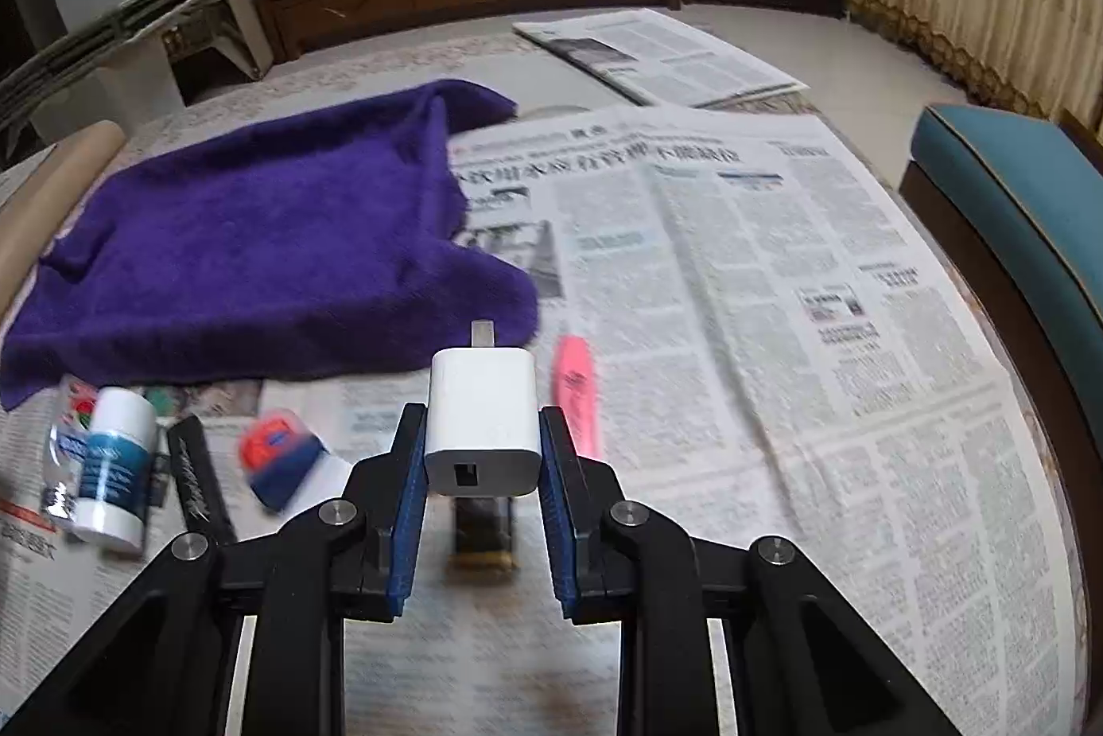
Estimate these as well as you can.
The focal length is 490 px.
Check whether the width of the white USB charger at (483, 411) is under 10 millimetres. no
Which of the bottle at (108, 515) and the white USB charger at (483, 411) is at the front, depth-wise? the white USB charger
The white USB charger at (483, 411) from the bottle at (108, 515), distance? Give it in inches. about 7 inches
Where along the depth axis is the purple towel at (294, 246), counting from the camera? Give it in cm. about 28 centimetres
